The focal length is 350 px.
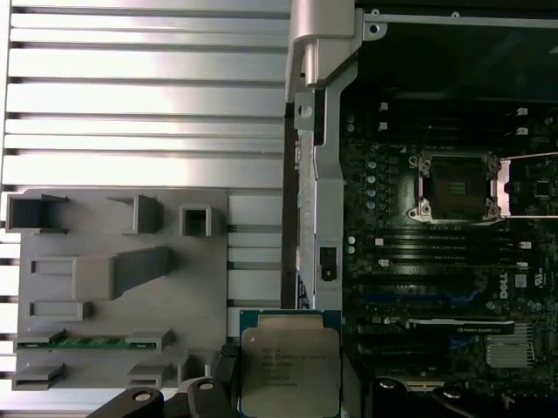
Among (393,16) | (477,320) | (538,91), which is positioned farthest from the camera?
(538,91)

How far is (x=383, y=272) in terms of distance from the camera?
0.349m

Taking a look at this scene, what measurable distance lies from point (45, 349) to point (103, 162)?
0.196m

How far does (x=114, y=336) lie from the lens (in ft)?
1.169

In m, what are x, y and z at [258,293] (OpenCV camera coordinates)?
(-0.022, 0.086, 0.368)

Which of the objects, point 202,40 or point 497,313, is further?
point 202,40

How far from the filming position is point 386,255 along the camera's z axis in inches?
13.73

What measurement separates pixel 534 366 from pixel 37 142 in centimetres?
57.6

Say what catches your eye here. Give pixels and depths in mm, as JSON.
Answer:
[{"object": "green memory stick", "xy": [87, 342], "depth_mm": 342}, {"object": "grey tray", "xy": [121, 287], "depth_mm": 238}]

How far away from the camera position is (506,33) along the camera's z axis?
0.225 metres

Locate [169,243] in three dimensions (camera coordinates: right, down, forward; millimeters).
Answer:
(-116, 32, 363)

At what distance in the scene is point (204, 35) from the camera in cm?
37.8

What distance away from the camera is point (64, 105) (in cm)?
37.5

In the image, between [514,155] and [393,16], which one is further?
[514,155]

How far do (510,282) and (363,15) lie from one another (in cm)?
30.4

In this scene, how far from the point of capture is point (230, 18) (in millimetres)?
379

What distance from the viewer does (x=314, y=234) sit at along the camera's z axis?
0.204 m

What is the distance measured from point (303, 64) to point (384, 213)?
0.176 m
